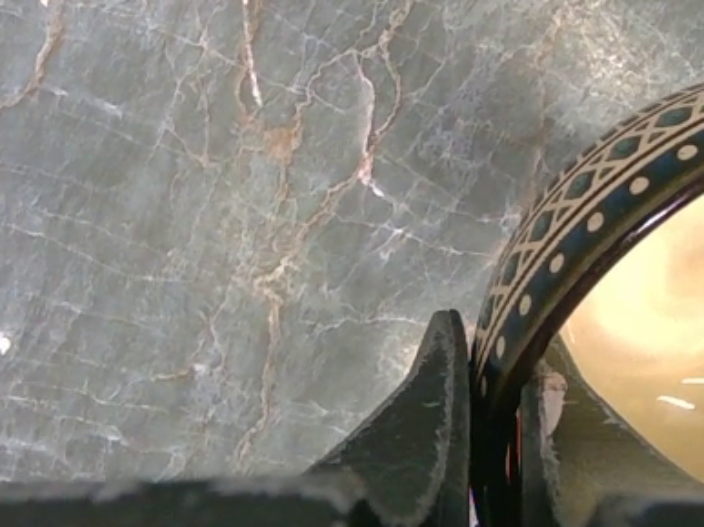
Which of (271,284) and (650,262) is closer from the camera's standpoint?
(650,262)

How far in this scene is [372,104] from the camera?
247 millimetres

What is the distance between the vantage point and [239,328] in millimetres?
265

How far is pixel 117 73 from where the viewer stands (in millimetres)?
248

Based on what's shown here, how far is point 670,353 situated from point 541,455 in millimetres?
96

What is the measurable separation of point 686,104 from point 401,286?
16.0 cm

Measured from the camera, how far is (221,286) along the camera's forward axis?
10.33 inches

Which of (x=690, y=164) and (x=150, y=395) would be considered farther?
(x=150, y=395)

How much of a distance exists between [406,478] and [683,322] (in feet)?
0.352

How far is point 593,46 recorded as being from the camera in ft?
0.787

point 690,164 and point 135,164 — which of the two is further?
point 135,164

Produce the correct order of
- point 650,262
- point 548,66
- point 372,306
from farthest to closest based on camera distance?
point 372,306
point 548,66
point 650,262

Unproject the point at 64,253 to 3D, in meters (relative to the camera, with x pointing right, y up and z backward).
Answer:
(-0.085, 0.004, -0.261)

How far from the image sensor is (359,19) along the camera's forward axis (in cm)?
24.1

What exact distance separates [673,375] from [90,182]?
18.1 centimetres

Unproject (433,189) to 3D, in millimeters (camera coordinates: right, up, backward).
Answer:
(27, 24, -253)

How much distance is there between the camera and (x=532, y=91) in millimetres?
244

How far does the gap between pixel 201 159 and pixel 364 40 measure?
0.062m

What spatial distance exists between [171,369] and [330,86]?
0.104m

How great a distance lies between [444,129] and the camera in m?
0.248

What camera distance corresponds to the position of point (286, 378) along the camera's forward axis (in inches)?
10.59

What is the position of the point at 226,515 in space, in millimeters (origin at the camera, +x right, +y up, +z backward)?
(-5, -11, -36)

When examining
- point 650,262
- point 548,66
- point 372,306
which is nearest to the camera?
point 650,262
